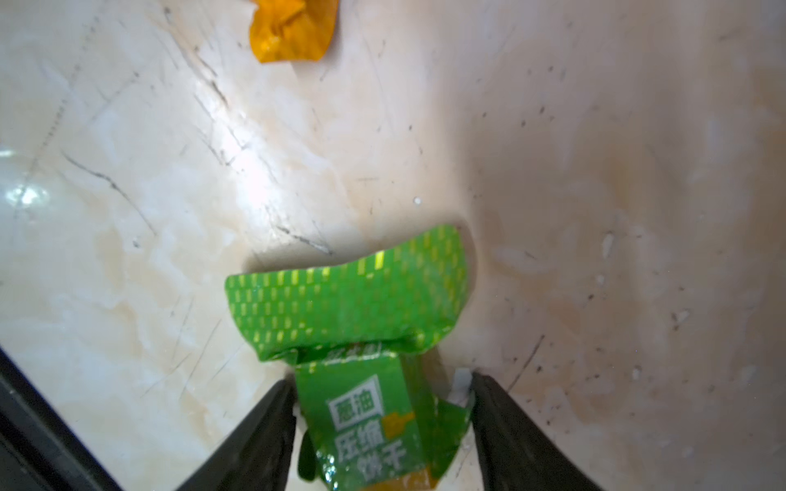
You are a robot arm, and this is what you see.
(1) Tell me the distance from the viewpoint to the green packet seen at <350, 321>. Roughly is fine. Answer in a sentence.
Solution: It's about 3 inches away.
